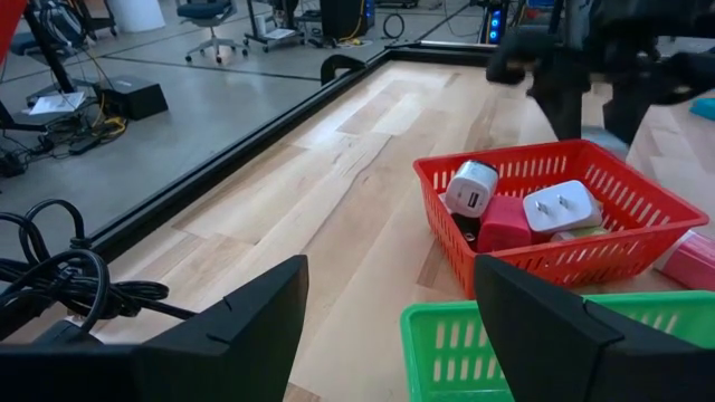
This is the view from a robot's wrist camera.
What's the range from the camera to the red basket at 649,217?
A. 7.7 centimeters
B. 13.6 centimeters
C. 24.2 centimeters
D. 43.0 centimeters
C.
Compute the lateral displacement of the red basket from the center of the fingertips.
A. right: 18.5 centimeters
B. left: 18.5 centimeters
A.
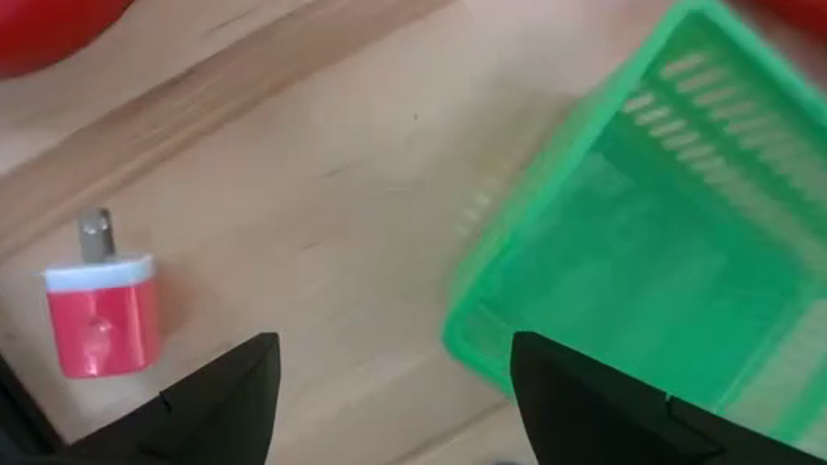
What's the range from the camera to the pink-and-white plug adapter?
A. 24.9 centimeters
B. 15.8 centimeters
B.
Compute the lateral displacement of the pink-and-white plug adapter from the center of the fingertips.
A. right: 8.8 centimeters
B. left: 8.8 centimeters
B.
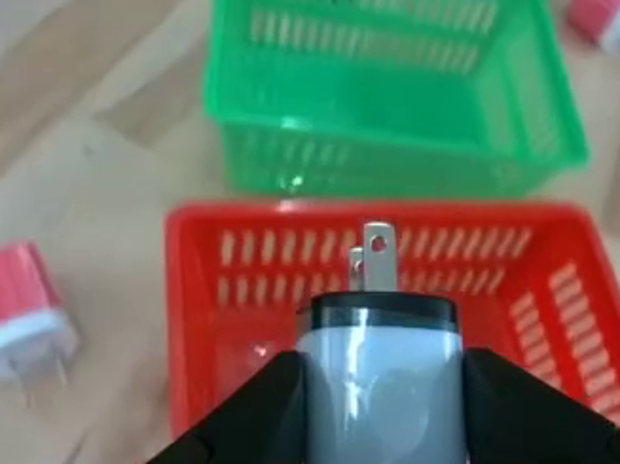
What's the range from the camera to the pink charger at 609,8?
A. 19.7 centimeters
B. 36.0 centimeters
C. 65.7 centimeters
B.
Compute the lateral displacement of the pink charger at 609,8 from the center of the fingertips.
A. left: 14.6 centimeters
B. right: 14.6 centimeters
B.
